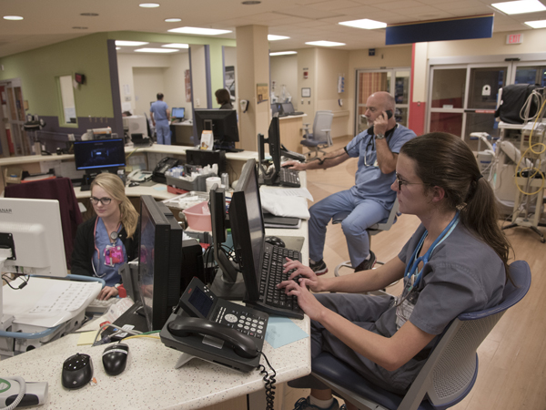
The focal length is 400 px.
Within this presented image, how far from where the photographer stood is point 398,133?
2.98 m

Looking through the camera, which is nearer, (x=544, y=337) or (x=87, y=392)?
(x=87, y=392)

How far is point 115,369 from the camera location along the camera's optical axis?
1.08 metres

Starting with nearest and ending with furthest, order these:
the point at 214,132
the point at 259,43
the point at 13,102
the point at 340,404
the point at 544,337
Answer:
the point at 340,404 → the point at 544,337 → the point at 214,132 → the point at 259,43 → the point at 13,102

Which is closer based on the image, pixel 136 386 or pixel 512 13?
pixel 136 386

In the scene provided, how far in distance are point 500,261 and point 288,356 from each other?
68 centimetres

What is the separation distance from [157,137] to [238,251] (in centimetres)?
1007

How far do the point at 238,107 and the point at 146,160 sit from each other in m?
2.71

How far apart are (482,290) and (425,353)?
298 mm

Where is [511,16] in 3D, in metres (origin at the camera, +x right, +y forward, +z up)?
(3.71, 6.23, 2.92)

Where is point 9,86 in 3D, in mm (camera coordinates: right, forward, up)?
(-7343, 11180, 3310)

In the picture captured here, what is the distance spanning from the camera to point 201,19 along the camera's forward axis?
5984mm

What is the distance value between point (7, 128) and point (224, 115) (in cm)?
1072

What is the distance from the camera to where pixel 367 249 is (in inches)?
114

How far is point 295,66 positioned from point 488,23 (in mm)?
7110

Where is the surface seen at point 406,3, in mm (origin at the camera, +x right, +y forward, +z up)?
(1690, 5086, 2556)

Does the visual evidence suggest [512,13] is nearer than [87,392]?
No

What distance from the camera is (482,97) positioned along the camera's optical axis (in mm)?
8820

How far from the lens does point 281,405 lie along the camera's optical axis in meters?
1.95

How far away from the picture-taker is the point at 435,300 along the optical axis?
43.7 inches

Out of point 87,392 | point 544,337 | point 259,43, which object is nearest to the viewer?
point 87,392

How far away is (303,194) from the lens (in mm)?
2928

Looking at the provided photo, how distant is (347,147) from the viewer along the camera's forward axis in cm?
342
